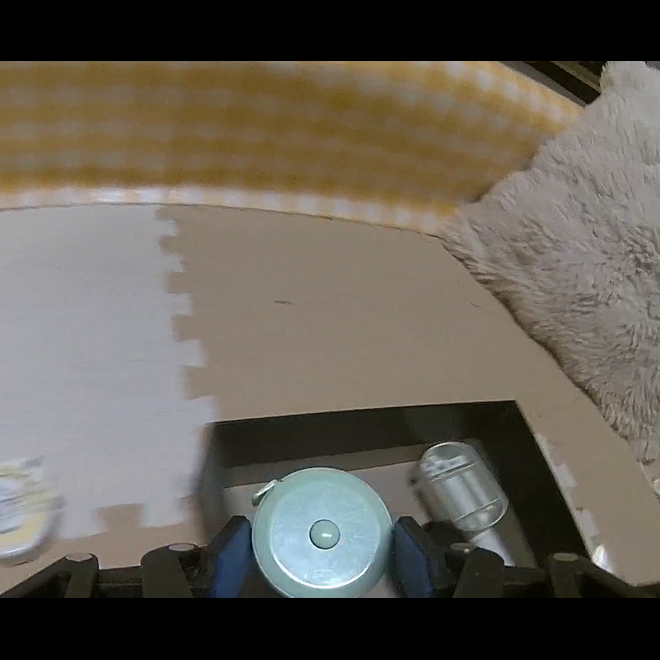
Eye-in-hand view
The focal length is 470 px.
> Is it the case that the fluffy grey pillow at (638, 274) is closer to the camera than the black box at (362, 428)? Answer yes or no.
No
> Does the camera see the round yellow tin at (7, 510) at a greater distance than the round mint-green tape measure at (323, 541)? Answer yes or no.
Yes
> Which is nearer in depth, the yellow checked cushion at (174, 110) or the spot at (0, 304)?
The spot at (0, 304)
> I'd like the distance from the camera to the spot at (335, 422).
23.3 cm
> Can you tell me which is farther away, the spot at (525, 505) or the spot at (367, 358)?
The spot at (367, 358)
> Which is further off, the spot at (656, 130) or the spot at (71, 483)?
The spot at (656, 130)
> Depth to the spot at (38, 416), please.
23.6 cm
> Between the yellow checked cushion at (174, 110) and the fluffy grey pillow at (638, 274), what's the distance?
44.8 cm
